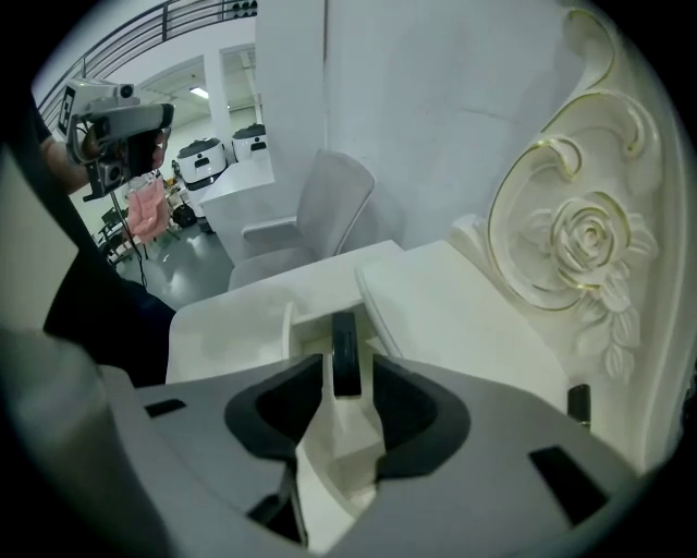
How far back from the lens is the open drawer seen at column 286, row 326? Answer in a sentence. Answer: The open drawer seen at column 286, row 326 sits 0.131 metres from the camera.
If I'm looking through this camera, how far away is the point at column 221, row 279? Answer in a sentence. Answer: The point at column 221, row 279 is at a depth of 1.176 metres.
Estimate, in the real 3D scene, the distance from the point at column 420, row 280 to the open drawer seen at column 286, row 326. Answer in a sentence. Answer: As the crow flies, the point at column 420, row 280 to the open drawer seen at column 286, row 326 is 0.132 metres.
Which object has the greater depth, the point at column 352, row 173 or the point at column 475, row 267? Answer in a sentence. Answer: Given the point at column 352, row 173 and the point at column 475, row 267, the farther one from the lens is the point at column 352, row 173.
Using depth, how far is the point at column 475, row 267 from the point at column 329, row 186? Answer in a sentence. Answer: Taking depth into account, the point at column 475, row 267 and the point at column 329, row 186 are 0.431 metres apart.
In this image, is the point at column 420, row 280 over 0.3 metres away from the camera? (yes/no) Answer: No.
The point at column 285, row 244 and the point at column 329, row 186: which of them is farther from the lens? Answer in a sentence. Answer: Looking at the point at column 285, row 244 and the point at column 329, row 186, the one further back is the point at column 285, row 244.
What's the distance between the point at column 221, row 279 and the point at column 352, row 173? Answer in a sentence. Answer: In the real scene, the point at column 221, row 279 and the point at column 352, row 173 are separated by 1.383 metres, point to point.
